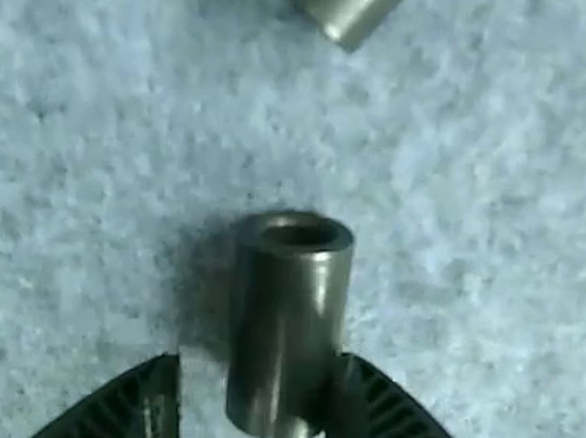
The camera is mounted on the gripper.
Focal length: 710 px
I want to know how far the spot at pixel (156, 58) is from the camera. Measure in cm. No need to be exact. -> 10 centimeters
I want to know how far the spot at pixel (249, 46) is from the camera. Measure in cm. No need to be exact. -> 10 centimeters
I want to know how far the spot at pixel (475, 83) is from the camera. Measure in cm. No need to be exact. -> 11 centimeters
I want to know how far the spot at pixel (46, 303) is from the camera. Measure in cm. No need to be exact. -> 12 centimeters
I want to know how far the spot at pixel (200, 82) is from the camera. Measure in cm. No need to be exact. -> 11 centimeters
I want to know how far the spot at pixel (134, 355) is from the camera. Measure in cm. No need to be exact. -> 12 centimeters
